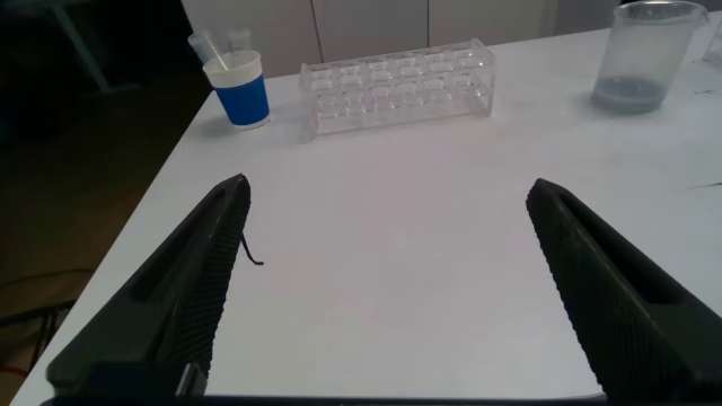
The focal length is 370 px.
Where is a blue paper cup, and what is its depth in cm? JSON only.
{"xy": [239, 86], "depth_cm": 48.1}
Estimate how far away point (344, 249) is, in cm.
33.0
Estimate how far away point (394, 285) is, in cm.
29.4
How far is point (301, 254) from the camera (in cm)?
33.3
